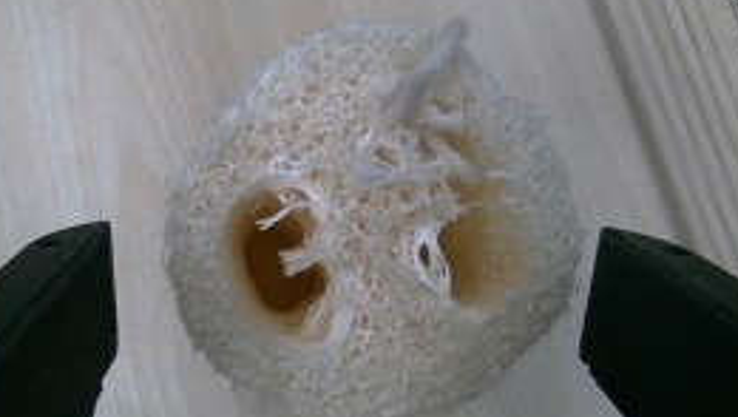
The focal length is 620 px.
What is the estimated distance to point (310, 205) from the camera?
0.091 meters

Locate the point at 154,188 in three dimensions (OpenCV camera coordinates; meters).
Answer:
(-0.060, -0.006, 0.168)

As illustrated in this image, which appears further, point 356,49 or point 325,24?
point 325,24

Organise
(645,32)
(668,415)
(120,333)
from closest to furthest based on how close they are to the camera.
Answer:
(668,415), (120,333), (645,32)

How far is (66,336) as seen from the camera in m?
0.075

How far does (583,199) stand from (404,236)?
101mm

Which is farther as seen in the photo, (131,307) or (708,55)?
(708,55)

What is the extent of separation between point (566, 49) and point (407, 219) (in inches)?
4.43

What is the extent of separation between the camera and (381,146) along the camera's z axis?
0.091 meters

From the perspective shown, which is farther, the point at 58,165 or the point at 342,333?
the point at 58,165

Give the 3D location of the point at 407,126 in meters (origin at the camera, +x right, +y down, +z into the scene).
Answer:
(0.005, -0.012, 0.091)

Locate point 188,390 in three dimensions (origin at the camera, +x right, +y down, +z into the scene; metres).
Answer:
(-0.049, 0.050, 0.163)

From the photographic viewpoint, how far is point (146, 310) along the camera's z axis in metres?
0.164

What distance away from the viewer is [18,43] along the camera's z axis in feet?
0.553

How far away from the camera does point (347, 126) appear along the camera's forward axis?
0.296 ft

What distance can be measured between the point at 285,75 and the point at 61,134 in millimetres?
108

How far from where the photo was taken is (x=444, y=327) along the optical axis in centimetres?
9.4

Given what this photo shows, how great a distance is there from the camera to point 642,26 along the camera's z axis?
0.185 metres

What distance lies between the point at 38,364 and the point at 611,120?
0.527 ft

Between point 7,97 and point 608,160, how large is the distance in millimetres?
172

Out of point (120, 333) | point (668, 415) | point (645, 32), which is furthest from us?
point (645, 32)

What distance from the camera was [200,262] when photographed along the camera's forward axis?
0.294 ft

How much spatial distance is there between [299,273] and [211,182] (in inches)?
0.77
